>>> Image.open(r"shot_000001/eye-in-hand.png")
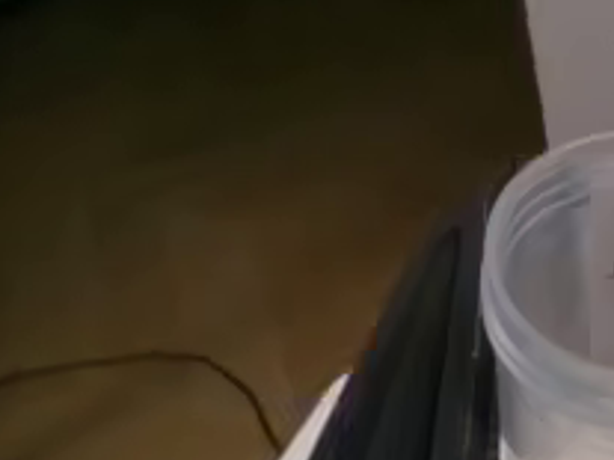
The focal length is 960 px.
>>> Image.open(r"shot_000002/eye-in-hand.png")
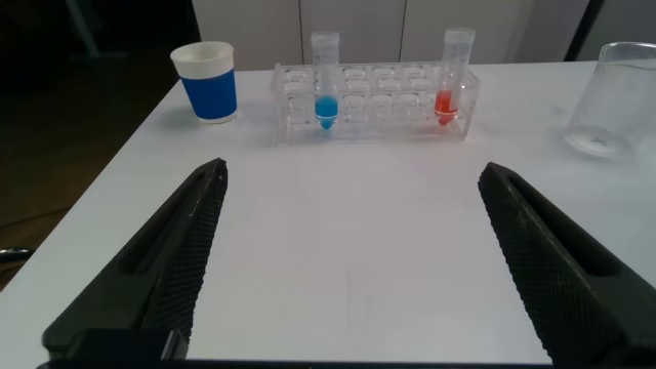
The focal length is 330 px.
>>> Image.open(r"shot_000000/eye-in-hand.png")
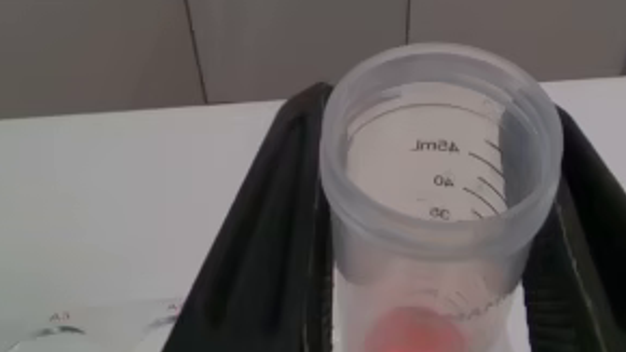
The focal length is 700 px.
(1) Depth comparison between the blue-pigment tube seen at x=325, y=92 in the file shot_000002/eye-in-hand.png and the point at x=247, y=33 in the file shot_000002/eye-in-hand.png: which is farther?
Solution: point at x=247, y=33 in the file shot_000002/eye-in-hand.png
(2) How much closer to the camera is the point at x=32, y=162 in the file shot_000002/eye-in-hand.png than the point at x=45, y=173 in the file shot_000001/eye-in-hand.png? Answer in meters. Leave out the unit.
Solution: 0.59
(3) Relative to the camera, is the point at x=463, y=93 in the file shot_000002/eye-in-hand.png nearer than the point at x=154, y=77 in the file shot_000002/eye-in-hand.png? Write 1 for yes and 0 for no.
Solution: 1
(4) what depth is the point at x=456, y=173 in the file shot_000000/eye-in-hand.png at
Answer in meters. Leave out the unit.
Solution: 0.12
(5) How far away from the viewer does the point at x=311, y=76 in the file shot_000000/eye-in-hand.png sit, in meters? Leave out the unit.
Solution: 1.37
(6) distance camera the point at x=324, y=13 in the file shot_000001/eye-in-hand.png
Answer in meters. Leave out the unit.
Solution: 2.56
